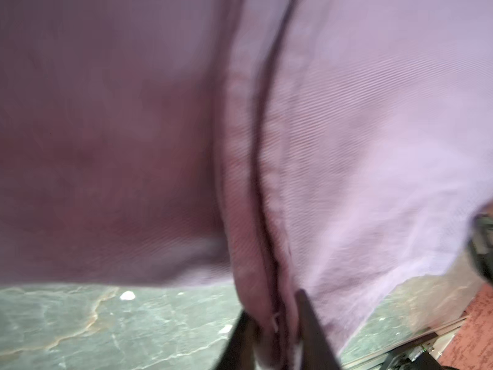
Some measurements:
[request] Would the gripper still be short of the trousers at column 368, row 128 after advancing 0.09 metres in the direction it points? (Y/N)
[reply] N.
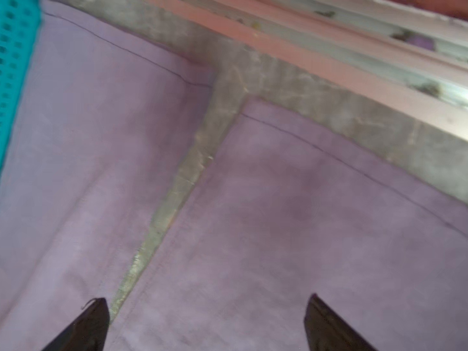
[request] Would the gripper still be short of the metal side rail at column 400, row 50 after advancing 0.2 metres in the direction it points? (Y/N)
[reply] N.
